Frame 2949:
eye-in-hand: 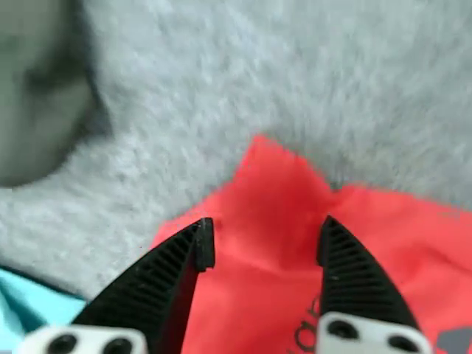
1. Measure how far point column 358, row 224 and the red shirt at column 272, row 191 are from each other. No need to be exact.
approximately 4 centimetres
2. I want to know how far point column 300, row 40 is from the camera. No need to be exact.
approximately 12 centimetres
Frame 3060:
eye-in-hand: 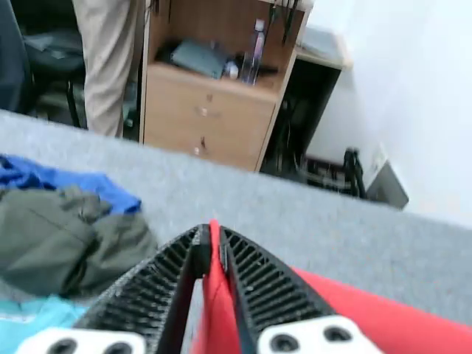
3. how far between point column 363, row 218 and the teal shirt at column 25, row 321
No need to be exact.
approximately 52 centimetres
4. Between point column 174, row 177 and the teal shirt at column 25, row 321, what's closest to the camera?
the teal shirt at column 25, row 321
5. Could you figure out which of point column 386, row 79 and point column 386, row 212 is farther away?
point column 386, row 79
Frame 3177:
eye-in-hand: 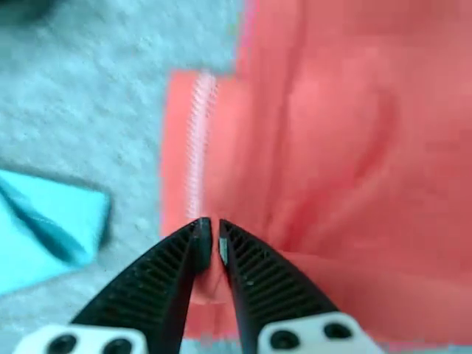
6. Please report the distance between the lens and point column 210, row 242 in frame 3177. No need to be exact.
approximately 12 centimetres
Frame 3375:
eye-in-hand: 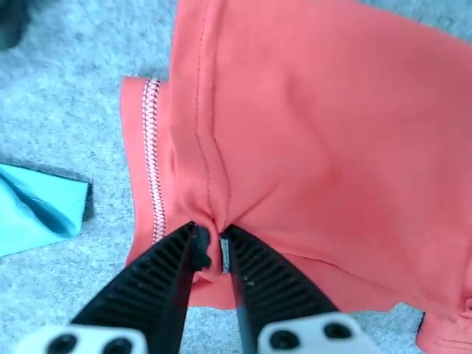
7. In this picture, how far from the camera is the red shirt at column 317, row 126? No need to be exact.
approximately 15 centimetres
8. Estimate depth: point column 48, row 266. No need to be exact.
approximately 20 centimetres
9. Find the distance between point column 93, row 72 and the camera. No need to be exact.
approximately 16 centimetres
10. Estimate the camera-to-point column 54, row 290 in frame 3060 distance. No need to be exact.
approximately 38 centimetres
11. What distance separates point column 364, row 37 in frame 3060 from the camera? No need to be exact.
approximately 158 centimetres
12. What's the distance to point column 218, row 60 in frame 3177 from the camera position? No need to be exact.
approximately 13 centimetres
